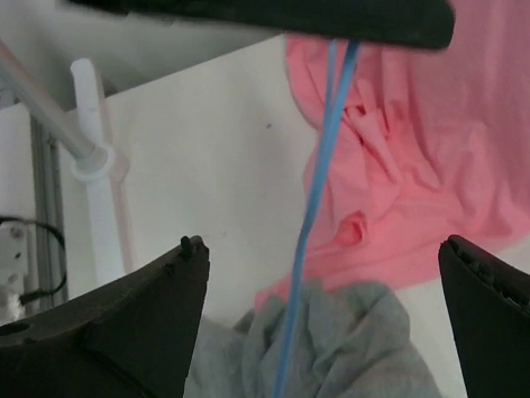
Input: How deep is the grey fabric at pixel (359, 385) relative to the fingertips, in the gripper's pointing direction in centimeters? Digits only.
Output: 1.0
Input: Is the grey fabric left or right of the gripper, and by how much in centimeters?
Output: right: 2.3
